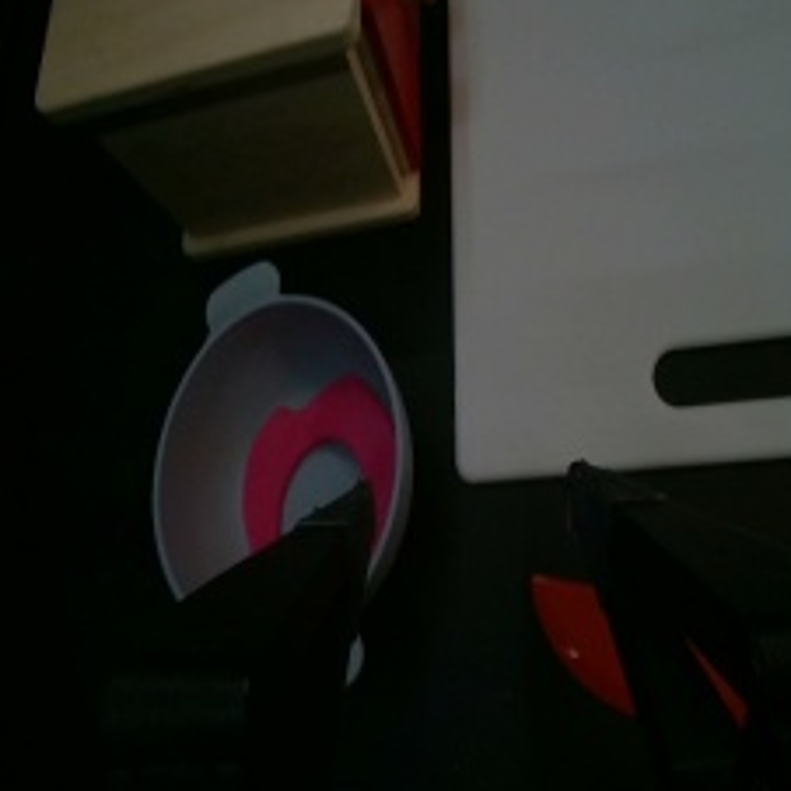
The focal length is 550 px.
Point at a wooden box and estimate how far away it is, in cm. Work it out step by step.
Location: (260, 103)
Edges: (40, 108), (418, 108)
Span in pixels = 418 - 40 = 378 px
Physical span ≈ 18.0 cm
Depth = focal length × physical span / span in pixels = 550 × 18.0 / 378 = 26.2 cm
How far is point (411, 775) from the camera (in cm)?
25.7
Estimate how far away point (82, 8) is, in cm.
25.7
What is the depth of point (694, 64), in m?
0.301
